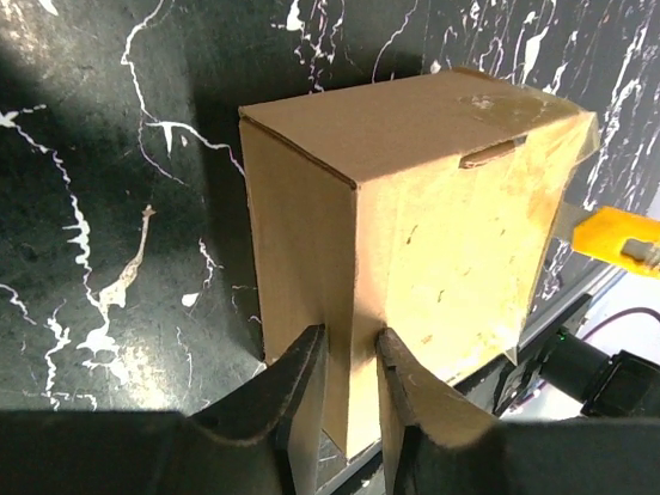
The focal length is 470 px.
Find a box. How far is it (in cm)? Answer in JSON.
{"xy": [438, 246], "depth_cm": 14.1}
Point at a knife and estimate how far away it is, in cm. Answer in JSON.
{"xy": [647, 244], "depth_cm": 16.8}
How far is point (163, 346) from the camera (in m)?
0.164
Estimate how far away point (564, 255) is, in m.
0.454
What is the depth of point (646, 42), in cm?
34.4
